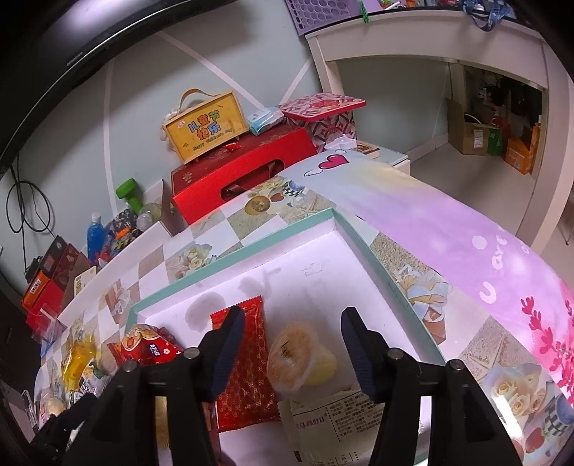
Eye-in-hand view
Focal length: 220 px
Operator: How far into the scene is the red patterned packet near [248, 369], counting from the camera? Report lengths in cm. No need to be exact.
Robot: It's roughly 16 cm from the lens.
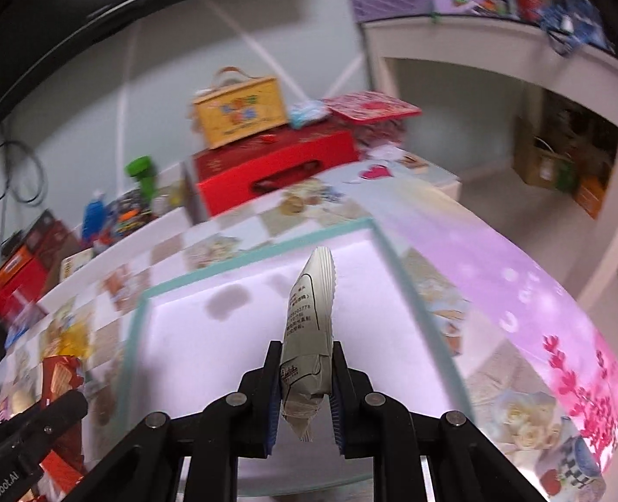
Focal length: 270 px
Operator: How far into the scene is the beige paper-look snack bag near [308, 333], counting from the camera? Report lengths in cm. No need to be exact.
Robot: It's roughly 10 cm from the lens.
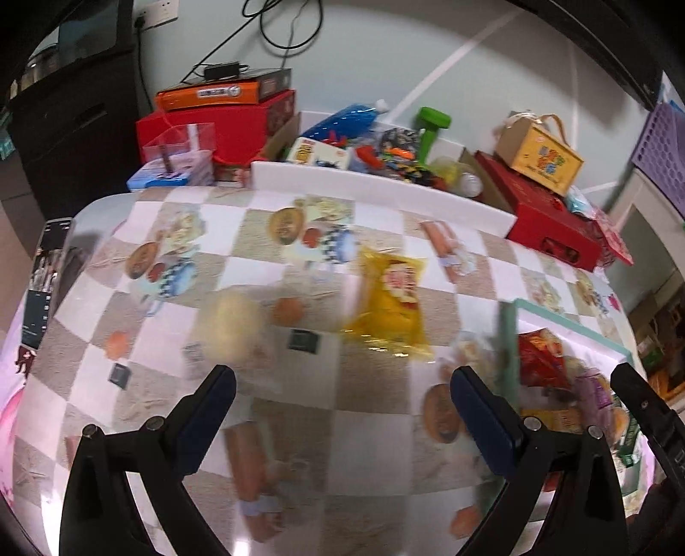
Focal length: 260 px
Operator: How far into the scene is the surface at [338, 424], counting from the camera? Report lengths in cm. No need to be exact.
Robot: It's roughly 18 cm from the lens.
